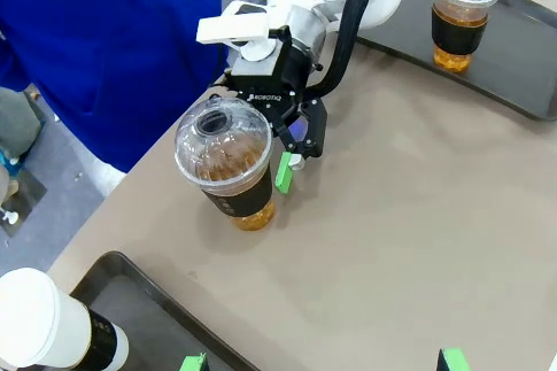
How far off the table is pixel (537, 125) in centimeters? 0.0 centimetres
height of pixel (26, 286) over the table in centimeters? 17.1 centimetres
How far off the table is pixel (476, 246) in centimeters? 0.0 centimetres
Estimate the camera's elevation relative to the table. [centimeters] 44.9 centimetres
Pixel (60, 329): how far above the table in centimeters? 15.4 centimetres
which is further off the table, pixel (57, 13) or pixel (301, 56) pixel (57, 13)
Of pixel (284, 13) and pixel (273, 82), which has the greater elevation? pixel (284, 13)
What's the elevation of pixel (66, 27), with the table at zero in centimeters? 15.3 centimetres
